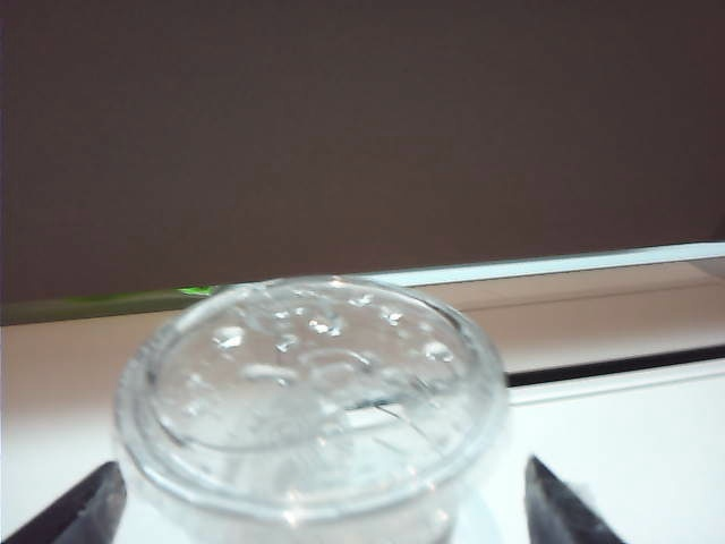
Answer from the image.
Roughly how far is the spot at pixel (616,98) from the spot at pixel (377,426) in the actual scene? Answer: 11.8 inches
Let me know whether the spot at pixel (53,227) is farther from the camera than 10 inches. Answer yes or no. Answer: yes
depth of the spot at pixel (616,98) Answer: 15.3 inches
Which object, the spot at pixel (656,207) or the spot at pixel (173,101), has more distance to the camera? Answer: the spot at pixel (656,207)
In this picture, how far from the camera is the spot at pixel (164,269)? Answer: 15.2 inches
